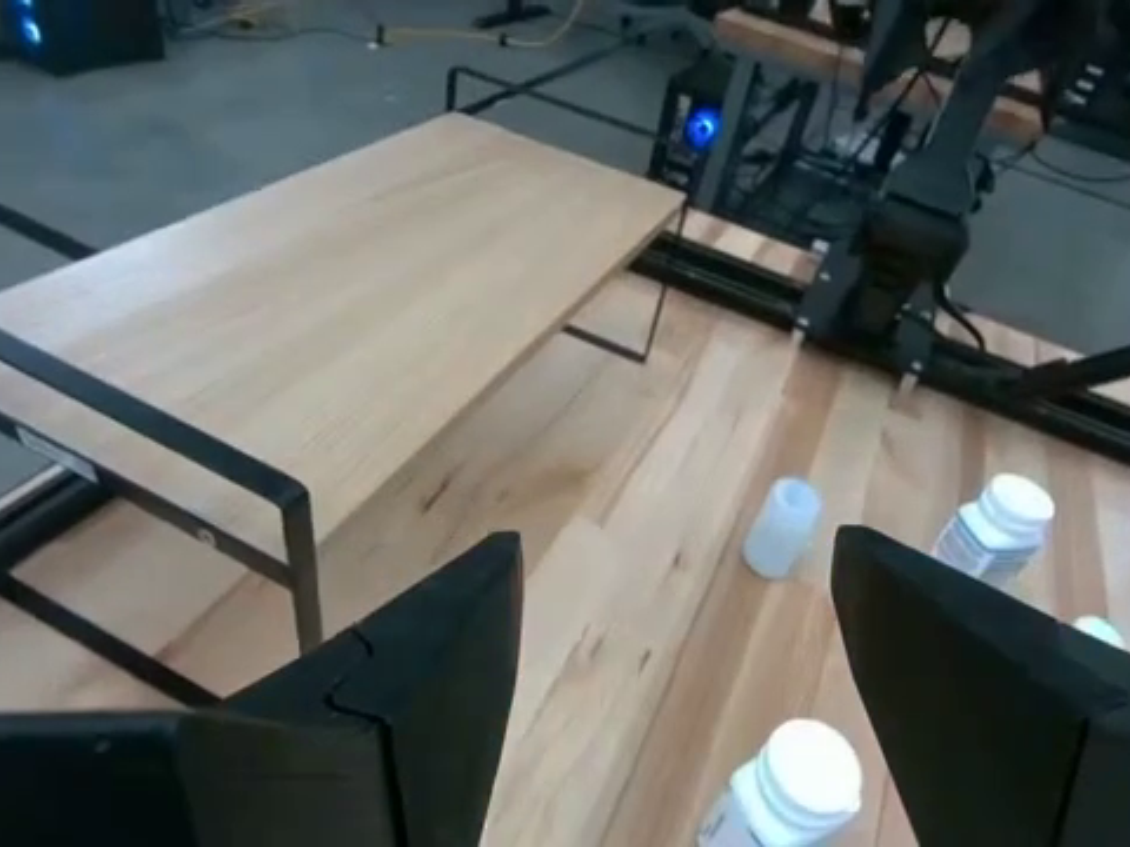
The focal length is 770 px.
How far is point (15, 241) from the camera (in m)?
2.11
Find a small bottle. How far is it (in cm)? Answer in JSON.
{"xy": [780, 532], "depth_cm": 46.2}
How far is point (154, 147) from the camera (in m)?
2.66
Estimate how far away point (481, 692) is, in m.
0.08
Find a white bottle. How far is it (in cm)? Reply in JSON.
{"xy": [792, 801], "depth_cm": 29.1}
